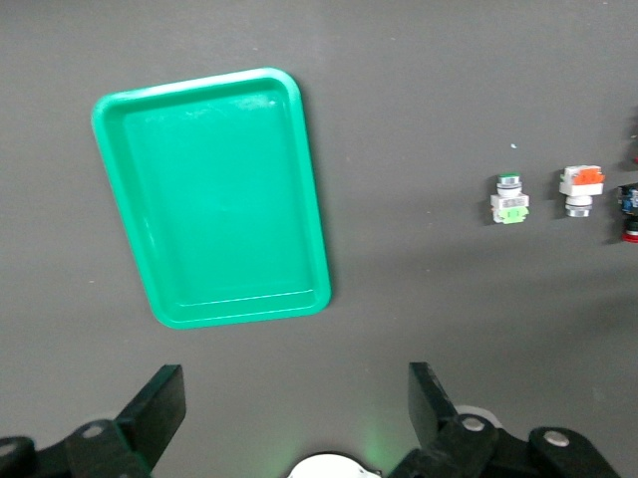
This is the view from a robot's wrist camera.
[INFO] lateral move to align with the green tray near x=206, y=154: Left by 14.4 cm
[INFO] the green tray camera depth: 51.4 cm
[INFO] the green tray offset above or below gripper aim (wrist camera): Up by 14.9 cm
